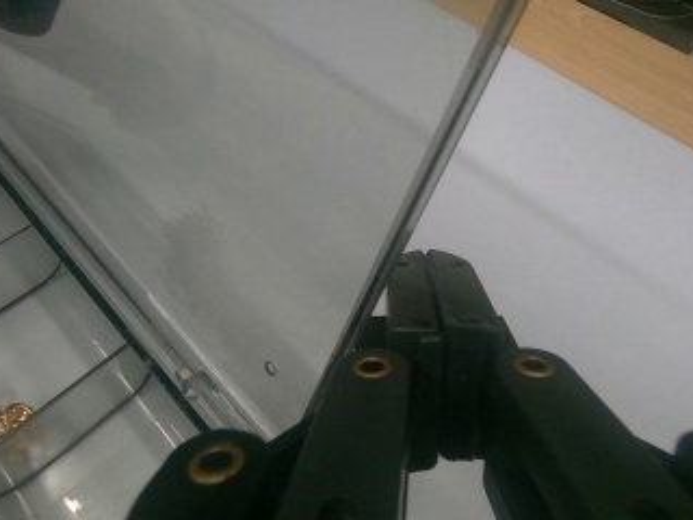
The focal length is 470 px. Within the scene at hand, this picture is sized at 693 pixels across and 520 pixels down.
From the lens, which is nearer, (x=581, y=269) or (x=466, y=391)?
(x=466, y=391)

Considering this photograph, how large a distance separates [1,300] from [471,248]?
0.167m

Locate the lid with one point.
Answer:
(185, 139)

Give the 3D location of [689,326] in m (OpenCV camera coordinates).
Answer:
(0.124, 0.024, 0.161)

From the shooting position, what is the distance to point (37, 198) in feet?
0.452

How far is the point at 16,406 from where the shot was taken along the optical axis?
0.149m

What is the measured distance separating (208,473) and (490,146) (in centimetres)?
18.8

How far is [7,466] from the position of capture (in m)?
0.136

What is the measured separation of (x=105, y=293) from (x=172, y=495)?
8.3 cm

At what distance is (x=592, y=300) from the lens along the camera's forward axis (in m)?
0.167

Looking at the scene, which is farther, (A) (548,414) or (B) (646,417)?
(B) (646,417)

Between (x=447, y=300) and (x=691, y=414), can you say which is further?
(x=691, y=414)

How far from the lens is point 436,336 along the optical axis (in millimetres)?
76

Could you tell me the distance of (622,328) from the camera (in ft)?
0.530

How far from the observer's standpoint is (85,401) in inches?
5.41

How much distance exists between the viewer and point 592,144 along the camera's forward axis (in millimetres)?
208

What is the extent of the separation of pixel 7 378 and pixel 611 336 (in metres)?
0.202

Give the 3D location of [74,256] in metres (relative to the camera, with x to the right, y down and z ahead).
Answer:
(-0.071, -0.001, 0.127)
